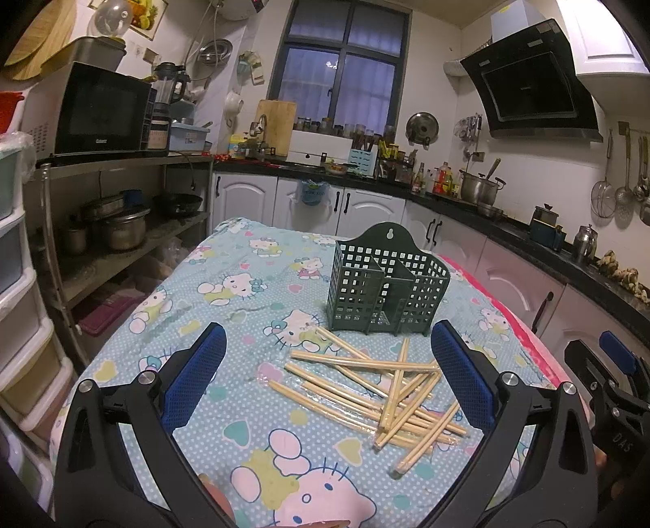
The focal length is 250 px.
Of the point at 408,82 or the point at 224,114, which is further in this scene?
the point at 408,82

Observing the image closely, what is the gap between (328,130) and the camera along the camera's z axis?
1.880 meters

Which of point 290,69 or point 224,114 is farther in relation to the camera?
point 290,69

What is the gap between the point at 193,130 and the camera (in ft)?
3.554

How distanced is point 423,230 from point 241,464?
1.303 meters

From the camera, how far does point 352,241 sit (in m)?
0.389

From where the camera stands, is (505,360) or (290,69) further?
(290,69)

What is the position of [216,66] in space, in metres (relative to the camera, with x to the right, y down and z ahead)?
(-0.765, -1.364, 1.260)

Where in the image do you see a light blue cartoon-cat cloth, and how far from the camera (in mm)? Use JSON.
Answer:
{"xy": [243, 284], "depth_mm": 440}

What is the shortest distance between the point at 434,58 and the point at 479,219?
1925mm

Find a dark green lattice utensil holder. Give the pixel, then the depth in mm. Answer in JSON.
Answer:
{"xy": [386, 291], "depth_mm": 356}

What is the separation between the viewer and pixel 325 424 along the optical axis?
209mm

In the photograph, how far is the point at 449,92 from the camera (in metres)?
1.690

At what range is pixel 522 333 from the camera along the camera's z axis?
0.407 metres

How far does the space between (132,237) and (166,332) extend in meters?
0.698

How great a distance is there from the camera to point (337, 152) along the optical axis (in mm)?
1894

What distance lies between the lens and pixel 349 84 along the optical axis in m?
1.805

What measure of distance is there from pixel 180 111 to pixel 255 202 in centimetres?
74.1

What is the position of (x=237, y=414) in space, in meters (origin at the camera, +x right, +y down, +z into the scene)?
(-0.085, 0.152, 0.199)
